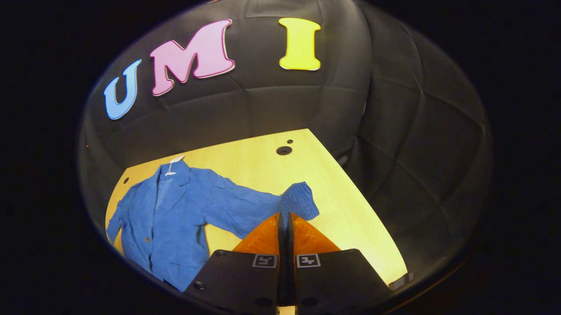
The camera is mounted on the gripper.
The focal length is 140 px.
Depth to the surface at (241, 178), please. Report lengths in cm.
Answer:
It's about 37.0 centimetres away.
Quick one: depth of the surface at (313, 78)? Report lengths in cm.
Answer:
I'd say 45.1 centimetres.
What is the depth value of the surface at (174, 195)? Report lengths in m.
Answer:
Around 0.300 metres.
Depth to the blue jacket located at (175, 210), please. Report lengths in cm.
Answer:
25.1 centimetres, roughly.
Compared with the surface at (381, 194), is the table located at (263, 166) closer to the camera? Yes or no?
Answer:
yes
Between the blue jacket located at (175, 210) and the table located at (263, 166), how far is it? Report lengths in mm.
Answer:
approx 287 millimetres
